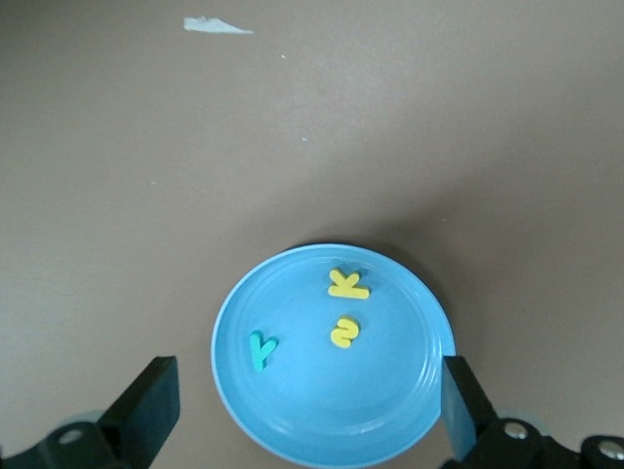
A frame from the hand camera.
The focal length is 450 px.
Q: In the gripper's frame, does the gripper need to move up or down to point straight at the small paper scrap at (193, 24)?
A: up
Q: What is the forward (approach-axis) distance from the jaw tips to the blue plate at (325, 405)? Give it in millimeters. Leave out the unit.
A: 209
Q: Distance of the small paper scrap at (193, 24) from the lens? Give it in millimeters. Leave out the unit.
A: 349
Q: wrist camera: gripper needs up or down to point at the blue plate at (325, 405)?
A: down
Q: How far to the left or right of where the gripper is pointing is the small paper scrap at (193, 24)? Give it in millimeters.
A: left: 105
